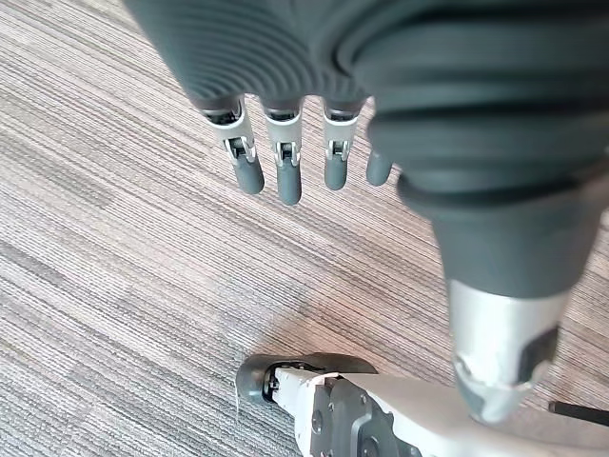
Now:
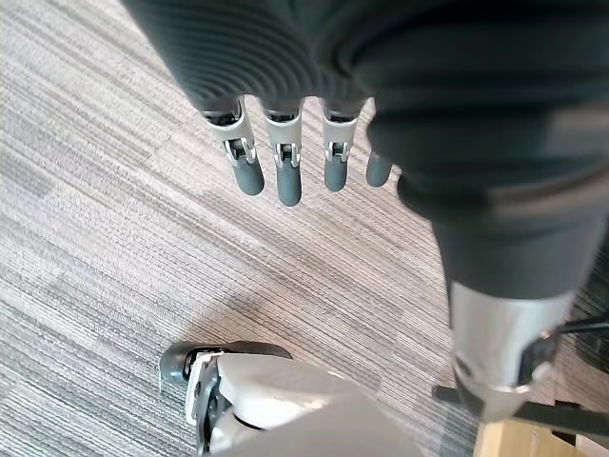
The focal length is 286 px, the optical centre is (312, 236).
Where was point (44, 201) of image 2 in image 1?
[106, 212]
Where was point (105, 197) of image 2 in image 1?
[165, 203]
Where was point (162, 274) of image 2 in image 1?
[229, 281]
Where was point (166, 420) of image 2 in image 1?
[247, 443]
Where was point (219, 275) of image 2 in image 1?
[287, 279]
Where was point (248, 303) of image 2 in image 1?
[321, 308]
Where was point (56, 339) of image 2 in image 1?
[129, 356]
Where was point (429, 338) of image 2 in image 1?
hidden
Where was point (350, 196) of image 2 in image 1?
hidden
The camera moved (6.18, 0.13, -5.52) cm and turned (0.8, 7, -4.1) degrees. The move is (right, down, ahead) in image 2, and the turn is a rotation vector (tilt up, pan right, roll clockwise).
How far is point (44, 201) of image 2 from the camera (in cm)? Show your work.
Match in image 1: (106, 212)
Lens distortion: small
Without the rotation = (106, 212) rotated by (-0.8, -7, 4.1) degrees = (50, 196)
Parallax in x = 50 - 44 = 6 px, too small to triangulate
Depth ≈ 45.3 cm
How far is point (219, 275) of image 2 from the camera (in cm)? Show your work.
Match in image 1: (287, 279)
Lens distortion: small
Without the rotation = (287, 279) rotated by (-0.8, -7, 4.1) degrees = (248, 281)
Parallax in x = 248 - 219 = 29 px
Pixels from centre = 248 - 312 = -64 px
Depth = (focal length * move right - pixels from centre * move ahead) / parallax = (286 * 6.18 - (-64) * (-5.52)) / 29 = (1767.48 - 353.28) / 29 = 1414.2 / 29 = 48.8 cm
